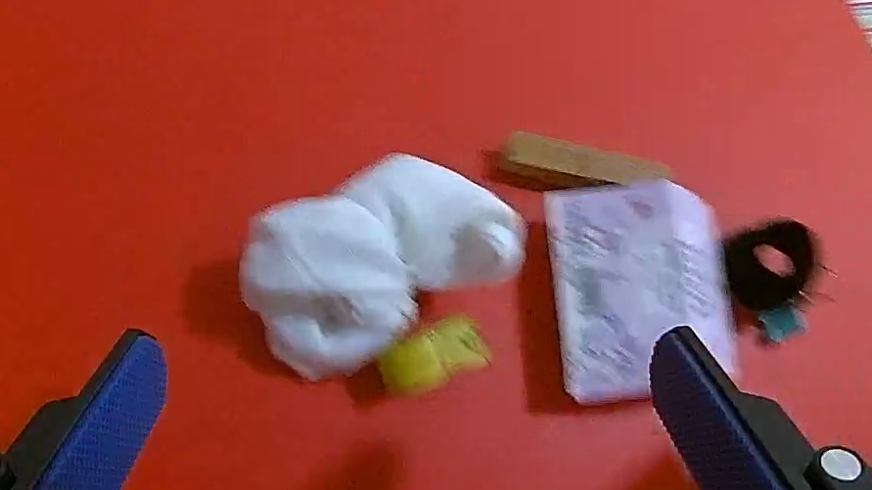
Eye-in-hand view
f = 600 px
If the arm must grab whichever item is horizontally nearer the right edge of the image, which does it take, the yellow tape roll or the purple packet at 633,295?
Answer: the purple packet
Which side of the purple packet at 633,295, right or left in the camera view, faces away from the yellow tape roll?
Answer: right
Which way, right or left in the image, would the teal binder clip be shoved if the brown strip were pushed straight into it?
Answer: right
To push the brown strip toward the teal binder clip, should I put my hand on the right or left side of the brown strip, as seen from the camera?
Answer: left
